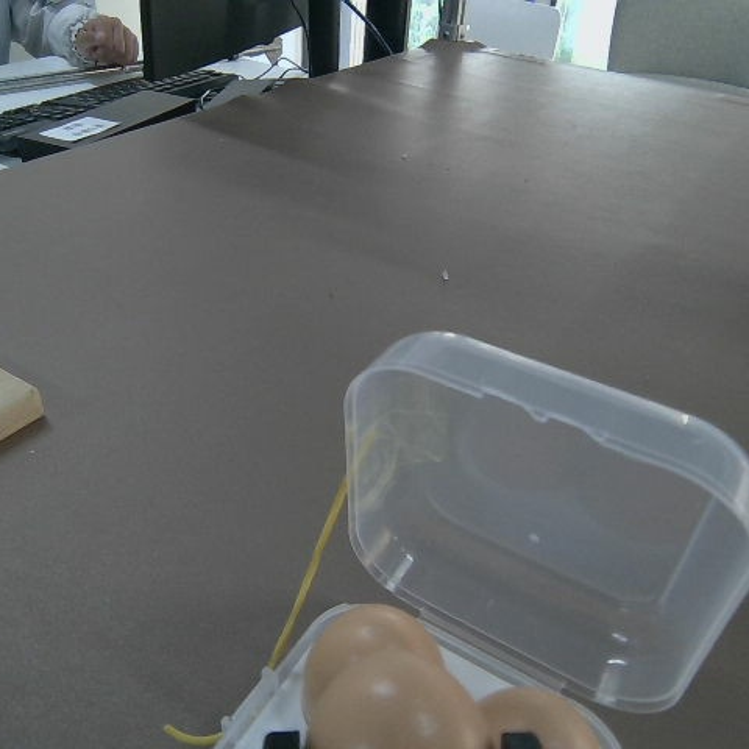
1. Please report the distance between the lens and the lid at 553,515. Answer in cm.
about 19.6 cm
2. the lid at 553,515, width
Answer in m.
about 0.104 m
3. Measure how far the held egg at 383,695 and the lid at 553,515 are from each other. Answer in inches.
about 2.7 in
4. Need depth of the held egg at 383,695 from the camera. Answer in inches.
about 6.1 in
